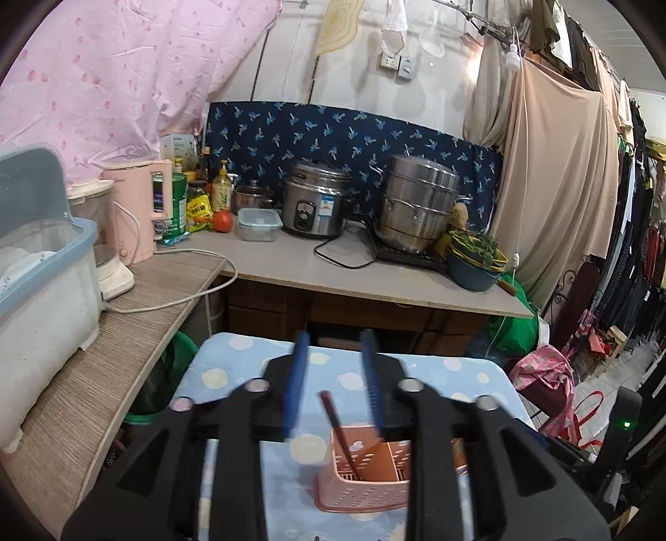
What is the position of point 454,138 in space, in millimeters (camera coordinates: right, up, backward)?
(574, 625, -1006)

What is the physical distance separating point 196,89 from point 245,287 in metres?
0.822

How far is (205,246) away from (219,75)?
796 millimetres

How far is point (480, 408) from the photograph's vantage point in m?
0.063

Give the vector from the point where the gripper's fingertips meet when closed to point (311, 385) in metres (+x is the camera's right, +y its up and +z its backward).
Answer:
(-0.039, -0.165, -0.278)

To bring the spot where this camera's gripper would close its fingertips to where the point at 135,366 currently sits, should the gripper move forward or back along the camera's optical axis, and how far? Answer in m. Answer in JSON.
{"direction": "forward", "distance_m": 0.143}

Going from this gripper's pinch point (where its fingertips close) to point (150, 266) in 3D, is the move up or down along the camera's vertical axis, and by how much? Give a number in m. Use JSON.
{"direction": "up", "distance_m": 0.043}

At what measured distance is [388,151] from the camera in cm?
103.9

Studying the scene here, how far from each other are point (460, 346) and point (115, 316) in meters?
1.147

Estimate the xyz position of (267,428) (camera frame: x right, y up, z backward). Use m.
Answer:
(-0.020, -0.048, -0.065)

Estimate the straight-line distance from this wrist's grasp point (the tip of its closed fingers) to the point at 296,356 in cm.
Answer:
3.4

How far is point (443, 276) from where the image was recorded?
87.6 centimetres

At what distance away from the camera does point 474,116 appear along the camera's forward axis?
100.1cm

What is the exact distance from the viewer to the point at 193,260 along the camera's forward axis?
1.907 ft

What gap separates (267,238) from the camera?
830mm

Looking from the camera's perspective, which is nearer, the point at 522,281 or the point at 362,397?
the point at 362,397

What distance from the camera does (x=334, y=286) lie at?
0.670 metres

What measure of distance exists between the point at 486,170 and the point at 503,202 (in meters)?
0.174

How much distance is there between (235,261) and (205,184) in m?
0.417

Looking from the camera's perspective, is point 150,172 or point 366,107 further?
point 366,107

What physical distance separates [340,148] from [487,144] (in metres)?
0.759

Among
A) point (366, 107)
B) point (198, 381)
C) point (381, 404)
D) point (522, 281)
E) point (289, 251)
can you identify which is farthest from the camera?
point (522, 281)

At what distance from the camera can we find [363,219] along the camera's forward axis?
1228 mm

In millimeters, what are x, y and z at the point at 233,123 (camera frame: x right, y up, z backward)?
(-460, 671, -972)

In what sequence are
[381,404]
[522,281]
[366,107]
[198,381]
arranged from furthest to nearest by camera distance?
[522,281] → [366,107] → [198,381] → [381,404]

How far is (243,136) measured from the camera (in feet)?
3.308

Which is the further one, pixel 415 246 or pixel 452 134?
pixel 452 134
